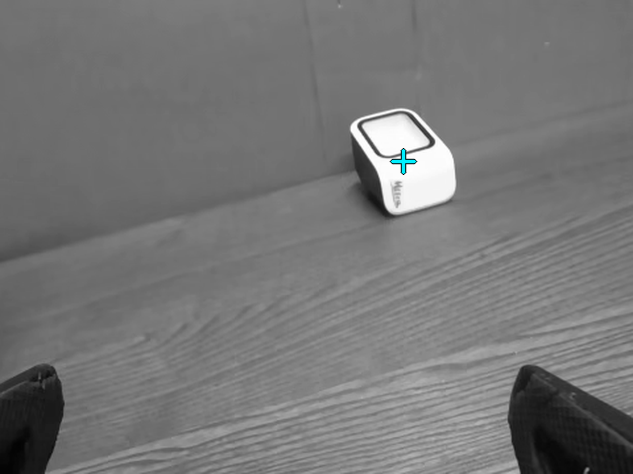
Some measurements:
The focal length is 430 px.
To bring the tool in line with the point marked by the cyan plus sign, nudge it right.
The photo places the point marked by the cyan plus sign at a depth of 48.1cm.
